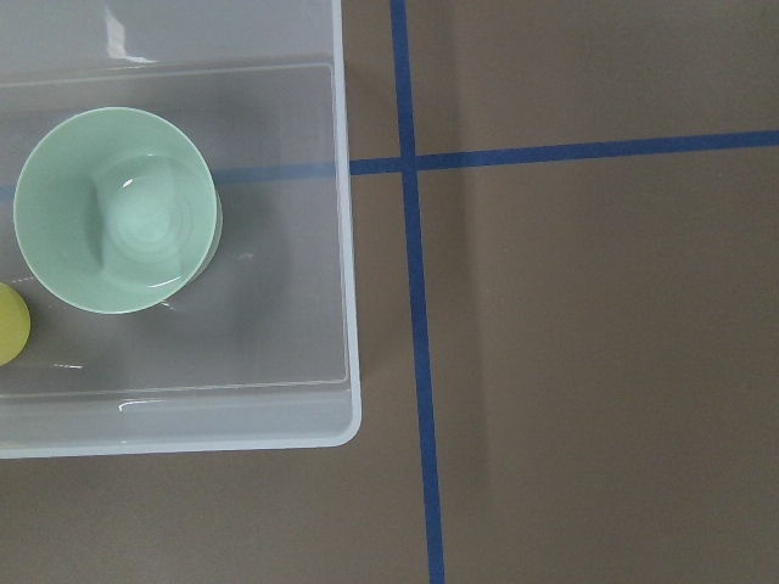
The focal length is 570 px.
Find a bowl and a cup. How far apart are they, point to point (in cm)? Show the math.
Bowl: pixel (116, 208), depth: about 37.7 cm
Cup: pixel (11, 324), depth: about 35.3 cm
Gap in the image plane: about 9.3 cm
Depth gap = 37.7 - 35.3 = 2.4 cm
Total distance = sqrt(gap in the image plane^2 + depth gap^2) = sqrt(9.3^2 + 2.4^2) = 9.6 cm
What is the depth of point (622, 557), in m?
0.36
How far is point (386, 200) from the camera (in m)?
0.37
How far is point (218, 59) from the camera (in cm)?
37.4
